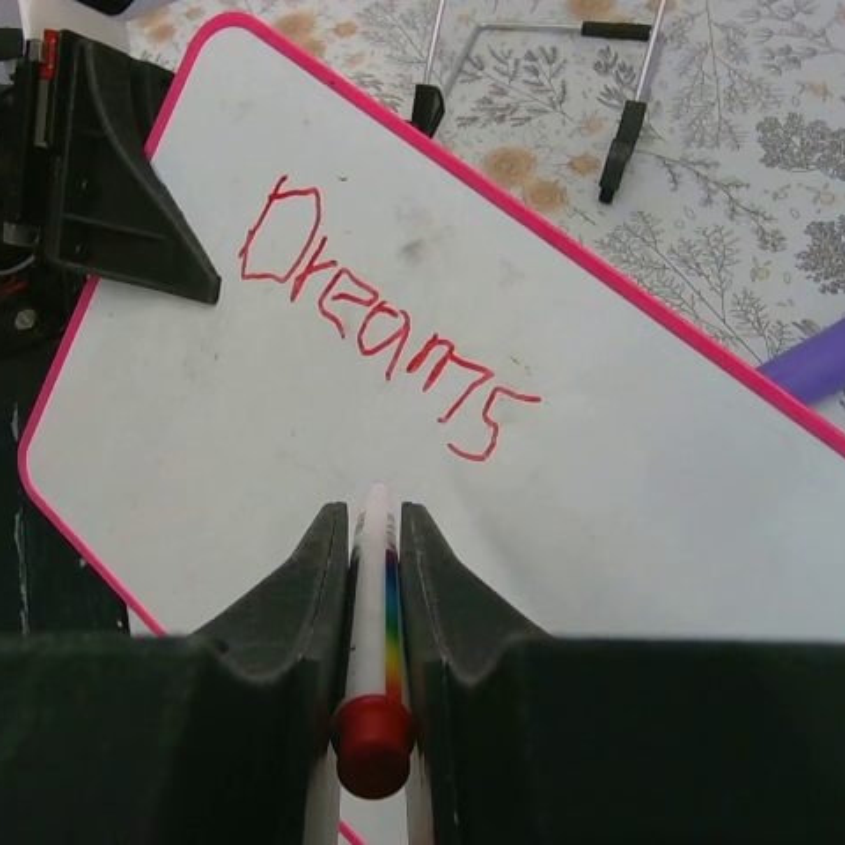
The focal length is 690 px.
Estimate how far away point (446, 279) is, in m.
0.264
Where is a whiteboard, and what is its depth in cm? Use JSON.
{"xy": [409, 333], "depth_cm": 27.4}
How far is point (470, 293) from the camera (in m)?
0.261
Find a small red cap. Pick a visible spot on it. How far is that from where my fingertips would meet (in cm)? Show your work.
Where the fingertips would meet: pixel (377, 519), depth ≈ 14.9 cm
Small red cap: pixel (374, 731), depth ≈ 7.9 cm
Forward = object depth - fingertip depth = 7.9 - 14.9 = -7.0 cm
Right of the fingertips ≈ 0.0 cm
Down from the fingertips ≈ 1.6 cm
Distance = √(forward² + right² + down²) = √((-7.0)² + 0.0² + 1.6²) = 7.2 cm
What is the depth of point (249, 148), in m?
0.293
